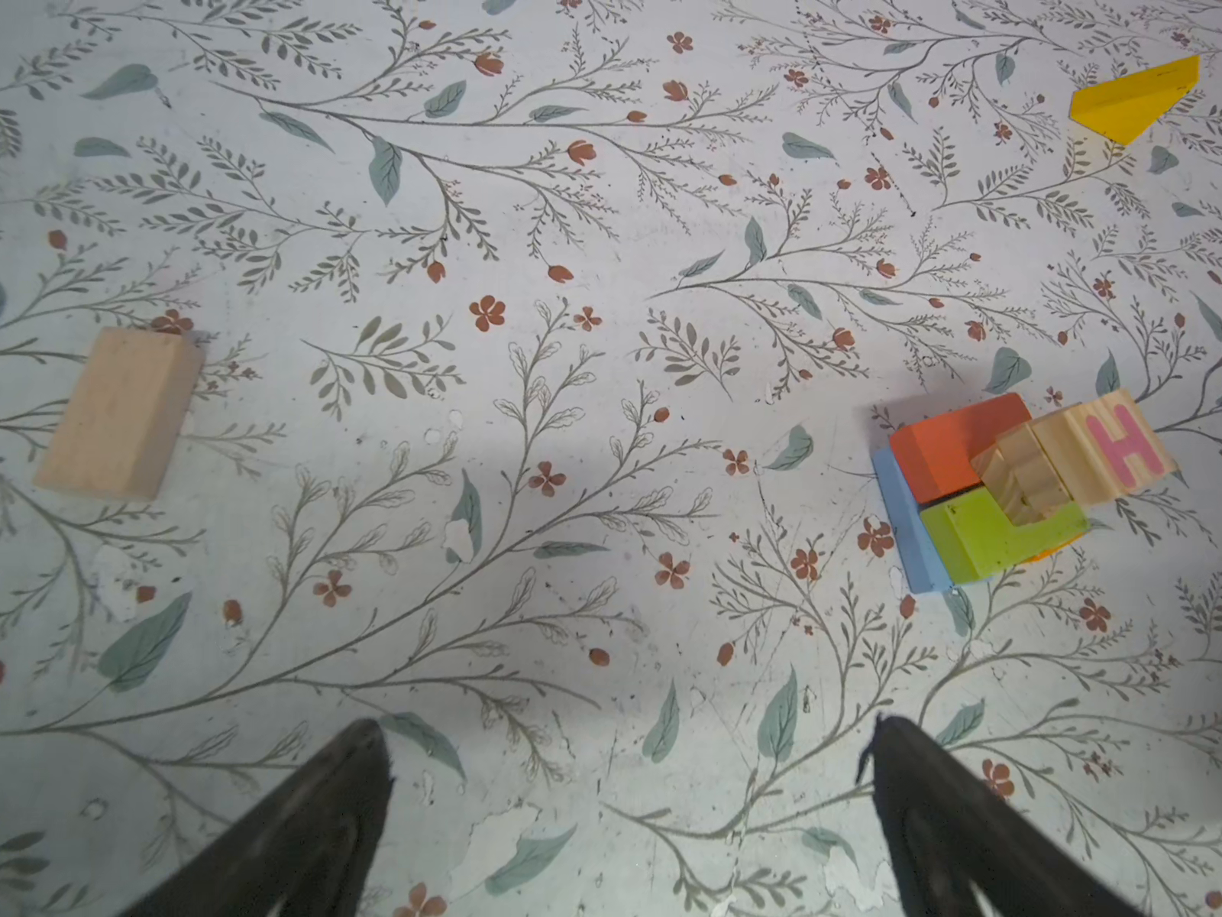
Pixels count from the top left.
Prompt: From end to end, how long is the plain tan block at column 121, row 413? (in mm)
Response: I make the plain tan block at column 121, row 413 about 61 mm.

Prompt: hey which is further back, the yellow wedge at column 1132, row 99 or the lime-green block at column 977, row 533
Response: It's the yellow wedge.

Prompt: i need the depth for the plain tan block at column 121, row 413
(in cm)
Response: It's roughly 19 cm from the lens.

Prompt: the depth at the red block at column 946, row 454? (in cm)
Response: 21 cm from the camera.

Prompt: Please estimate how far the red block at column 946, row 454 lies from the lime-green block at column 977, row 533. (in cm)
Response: Looks like 3 cm.

